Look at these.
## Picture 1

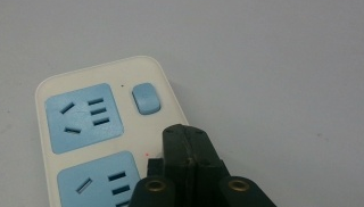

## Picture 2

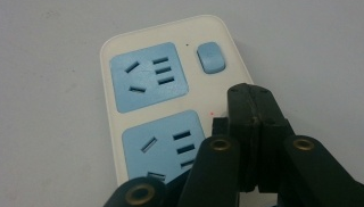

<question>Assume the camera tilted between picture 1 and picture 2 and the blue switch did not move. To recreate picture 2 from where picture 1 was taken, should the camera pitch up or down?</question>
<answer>Down</answer>
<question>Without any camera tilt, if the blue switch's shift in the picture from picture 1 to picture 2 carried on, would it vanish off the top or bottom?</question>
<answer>Top</answer>
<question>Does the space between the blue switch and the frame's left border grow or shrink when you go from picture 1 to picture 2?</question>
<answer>Grow</answer>
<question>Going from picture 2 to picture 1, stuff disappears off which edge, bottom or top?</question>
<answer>Bottom</answer>
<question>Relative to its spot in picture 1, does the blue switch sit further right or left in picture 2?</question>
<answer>Right</answer>
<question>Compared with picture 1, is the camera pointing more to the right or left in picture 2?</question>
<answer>Left</answer>
